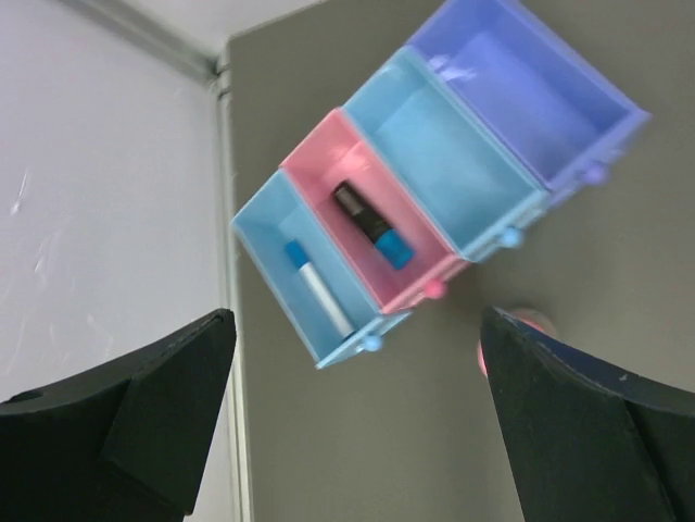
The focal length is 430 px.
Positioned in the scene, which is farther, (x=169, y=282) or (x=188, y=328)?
(x=169, y=282)

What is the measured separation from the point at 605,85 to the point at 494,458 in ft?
1.006

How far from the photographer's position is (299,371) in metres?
0.455

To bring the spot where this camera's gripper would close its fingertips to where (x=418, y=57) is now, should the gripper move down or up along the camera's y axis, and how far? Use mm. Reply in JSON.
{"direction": "up", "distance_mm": 180}

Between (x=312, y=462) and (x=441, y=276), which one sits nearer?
(x=441, y=276)

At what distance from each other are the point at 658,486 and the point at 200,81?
2.031 feet

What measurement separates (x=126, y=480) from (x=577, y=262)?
0.354 m

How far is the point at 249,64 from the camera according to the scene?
50.3 cm

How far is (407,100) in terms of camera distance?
0.408 metres

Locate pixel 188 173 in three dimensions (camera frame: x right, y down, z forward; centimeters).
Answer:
(-20.8, -11.1, 53.4)

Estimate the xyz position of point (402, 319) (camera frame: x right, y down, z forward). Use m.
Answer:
(0.047, 0.054, 0.402)

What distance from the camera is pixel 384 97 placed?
383 mm

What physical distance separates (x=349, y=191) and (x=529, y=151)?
168 millimetres

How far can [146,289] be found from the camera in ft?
1.520

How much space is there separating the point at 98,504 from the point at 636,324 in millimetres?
369

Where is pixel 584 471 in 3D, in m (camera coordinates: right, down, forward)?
(0.044, 0.040, 0.080)

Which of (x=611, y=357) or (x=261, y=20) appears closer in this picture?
(x=611, y=357)

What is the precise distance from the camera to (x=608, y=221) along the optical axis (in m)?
0.340

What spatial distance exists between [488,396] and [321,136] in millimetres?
275

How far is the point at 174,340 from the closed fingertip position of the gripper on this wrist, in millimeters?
62

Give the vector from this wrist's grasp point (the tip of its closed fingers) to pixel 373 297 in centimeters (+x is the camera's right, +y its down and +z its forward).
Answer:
(1.5, 1.0, 19.6)

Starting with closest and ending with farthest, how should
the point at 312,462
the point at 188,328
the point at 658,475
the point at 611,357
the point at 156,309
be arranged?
the point at 658,475 → the point at 188,328 → the point at 611,357 → the point at 312,462 → the point at 156,309

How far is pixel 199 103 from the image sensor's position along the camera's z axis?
55.9 centimetres

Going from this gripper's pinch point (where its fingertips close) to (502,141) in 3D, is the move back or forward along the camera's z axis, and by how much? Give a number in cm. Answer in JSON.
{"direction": "forward", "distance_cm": 16.2}

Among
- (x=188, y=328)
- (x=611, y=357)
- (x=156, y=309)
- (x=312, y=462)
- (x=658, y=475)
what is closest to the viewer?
(x=658, y=475)

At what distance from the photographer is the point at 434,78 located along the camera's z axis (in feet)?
1.097

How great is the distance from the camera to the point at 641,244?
1.082 feet
